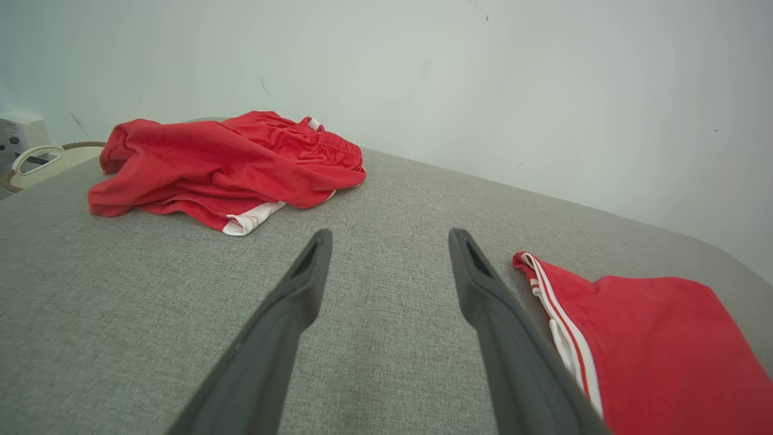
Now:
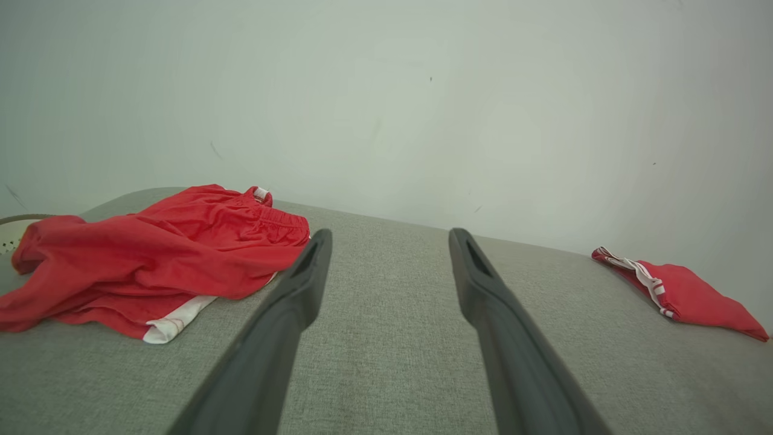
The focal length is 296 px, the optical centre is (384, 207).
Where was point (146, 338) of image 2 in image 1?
[225, 230]
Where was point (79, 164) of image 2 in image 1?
[136, 93]
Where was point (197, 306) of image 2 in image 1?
[268, 209]
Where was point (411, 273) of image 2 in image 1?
[458, 208]
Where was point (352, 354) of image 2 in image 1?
[407, 264]
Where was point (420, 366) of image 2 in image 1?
hidden
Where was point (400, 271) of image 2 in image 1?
[448, 205]
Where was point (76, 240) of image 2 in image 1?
[162, 139]
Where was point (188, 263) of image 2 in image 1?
[261, 169]
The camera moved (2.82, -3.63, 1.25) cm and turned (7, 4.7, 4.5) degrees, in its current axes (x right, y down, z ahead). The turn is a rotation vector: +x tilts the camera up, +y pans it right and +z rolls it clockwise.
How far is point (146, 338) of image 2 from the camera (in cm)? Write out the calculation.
In image 1: (225, 230)
Lens distortion: too large to triangulate
Depth ≈ 19.7 cm
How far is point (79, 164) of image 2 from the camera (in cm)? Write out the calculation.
In image 1: (136, 93)
Lens distortion: too large to triangulate
Depth ≈ 56.2 cm
